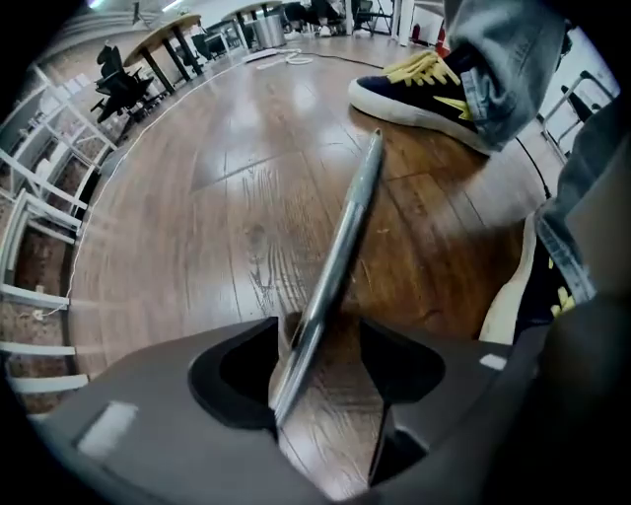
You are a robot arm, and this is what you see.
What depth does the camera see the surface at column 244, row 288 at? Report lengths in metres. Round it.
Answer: 0.12 metres
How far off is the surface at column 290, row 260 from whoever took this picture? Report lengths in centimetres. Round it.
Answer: 12 centimetres
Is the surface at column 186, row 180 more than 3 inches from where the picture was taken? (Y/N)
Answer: Y
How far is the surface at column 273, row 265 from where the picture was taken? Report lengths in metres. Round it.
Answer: 0.12 metres
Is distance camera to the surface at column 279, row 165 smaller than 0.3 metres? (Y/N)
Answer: Y
